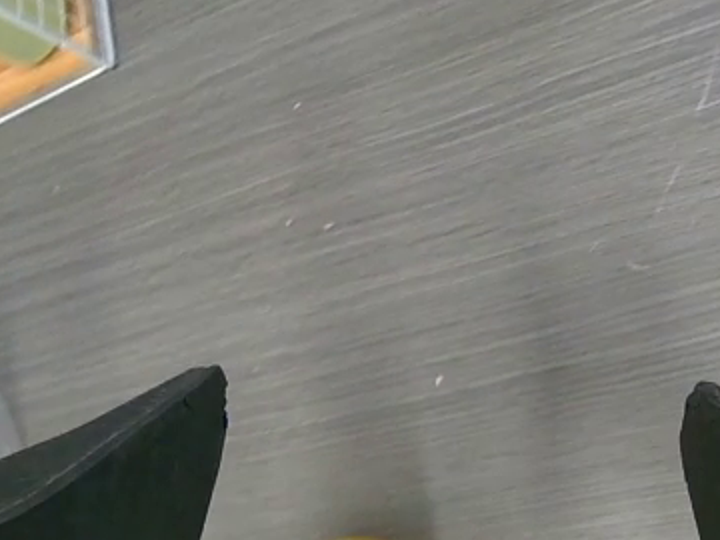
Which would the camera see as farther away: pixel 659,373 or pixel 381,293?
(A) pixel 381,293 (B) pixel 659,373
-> (A)
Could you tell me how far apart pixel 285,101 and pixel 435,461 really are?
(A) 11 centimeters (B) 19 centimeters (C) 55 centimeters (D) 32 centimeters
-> (B)
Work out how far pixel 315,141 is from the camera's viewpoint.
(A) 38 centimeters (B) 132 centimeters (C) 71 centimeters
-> (A)
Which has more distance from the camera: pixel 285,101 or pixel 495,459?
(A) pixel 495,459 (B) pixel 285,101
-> (B)
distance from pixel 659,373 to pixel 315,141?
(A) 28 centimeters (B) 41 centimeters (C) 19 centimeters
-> (C)
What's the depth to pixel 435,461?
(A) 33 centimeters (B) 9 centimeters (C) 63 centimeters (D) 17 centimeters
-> (A)
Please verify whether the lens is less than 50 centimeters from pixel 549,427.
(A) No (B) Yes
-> (B)
